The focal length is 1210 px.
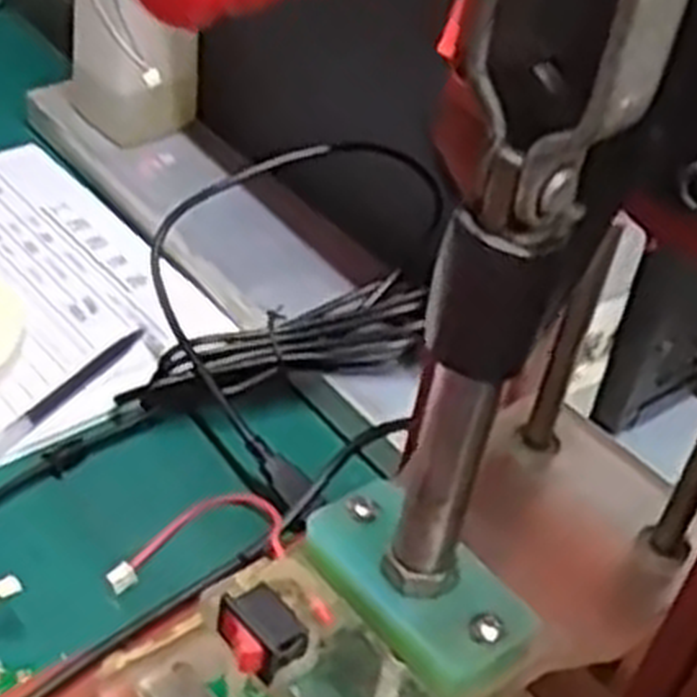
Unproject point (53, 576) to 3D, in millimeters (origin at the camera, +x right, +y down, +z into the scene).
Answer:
(-120, 92, 475)

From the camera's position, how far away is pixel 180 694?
0.34 metres

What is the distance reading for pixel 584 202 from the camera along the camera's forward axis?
0.798ft

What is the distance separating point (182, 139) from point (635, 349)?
0.28 m

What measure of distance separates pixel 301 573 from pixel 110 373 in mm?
273

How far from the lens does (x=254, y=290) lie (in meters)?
0.63

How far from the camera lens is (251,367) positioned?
53.9 centimetres

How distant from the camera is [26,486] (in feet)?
1.65

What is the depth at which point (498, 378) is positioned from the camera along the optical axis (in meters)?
0.26

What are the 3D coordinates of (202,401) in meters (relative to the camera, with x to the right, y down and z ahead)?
(-0.066, 0.024, 0.539)

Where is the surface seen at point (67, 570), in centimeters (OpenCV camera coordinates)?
(-11.5, 9.1, 48.1)

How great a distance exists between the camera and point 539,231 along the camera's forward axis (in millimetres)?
240

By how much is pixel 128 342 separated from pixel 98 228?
89 millimetres

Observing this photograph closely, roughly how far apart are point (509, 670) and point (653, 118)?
0.448 ft

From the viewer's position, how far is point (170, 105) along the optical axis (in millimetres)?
672

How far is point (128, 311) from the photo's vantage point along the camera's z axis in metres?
0.60
